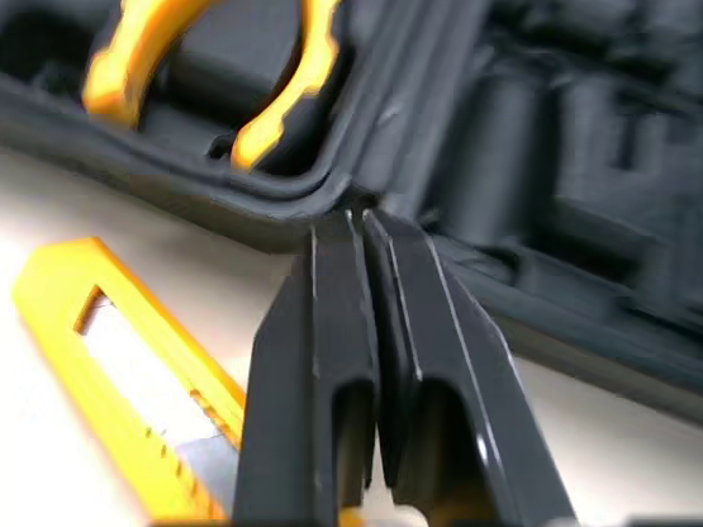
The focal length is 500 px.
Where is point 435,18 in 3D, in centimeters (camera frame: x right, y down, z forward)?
(2.2, -6.5, 13.1)

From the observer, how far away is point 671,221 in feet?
0.421

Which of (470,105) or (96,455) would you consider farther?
(470,105)

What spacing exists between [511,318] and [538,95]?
2.61 inches

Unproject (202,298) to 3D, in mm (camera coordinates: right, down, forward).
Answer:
(-34, 8, 113)

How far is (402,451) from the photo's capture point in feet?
0.204

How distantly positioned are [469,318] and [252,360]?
0.028m

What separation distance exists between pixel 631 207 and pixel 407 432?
0.313 ft

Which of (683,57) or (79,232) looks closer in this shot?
(79,232)

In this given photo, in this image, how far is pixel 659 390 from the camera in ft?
0.360

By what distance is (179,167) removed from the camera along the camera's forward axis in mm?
100

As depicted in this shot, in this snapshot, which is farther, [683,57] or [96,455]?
[683,57]

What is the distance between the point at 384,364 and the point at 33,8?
0.113 metres

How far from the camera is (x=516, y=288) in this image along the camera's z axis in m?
0.108

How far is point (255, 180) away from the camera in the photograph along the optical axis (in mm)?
100

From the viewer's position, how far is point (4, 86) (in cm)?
9.9

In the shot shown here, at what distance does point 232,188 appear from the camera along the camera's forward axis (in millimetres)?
100

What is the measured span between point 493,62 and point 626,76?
0.044m

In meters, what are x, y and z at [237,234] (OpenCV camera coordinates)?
(-0.027, -0.007, 0.116)

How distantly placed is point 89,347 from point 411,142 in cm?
8.5

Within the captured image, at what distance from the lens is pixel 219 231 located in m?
0.118
